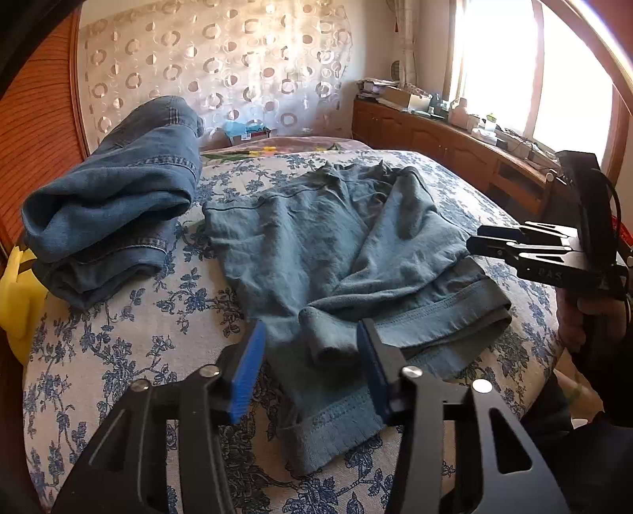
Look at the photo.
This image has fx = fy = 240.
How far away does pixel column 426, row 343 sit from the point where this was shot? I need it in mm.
Estimated at 137 millimeters.
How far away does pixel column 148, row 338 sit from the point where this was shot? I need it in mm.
Around 148 millimeters.
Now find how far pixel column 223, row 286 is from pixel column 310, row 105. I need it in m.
I'd say 2.183 meters.
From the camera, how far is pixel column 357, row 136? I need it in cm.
About 208.7 centimeters from the camera.
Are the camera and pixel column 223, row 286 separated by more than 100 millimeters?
yes
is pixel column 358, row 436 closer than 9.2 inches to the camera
yes
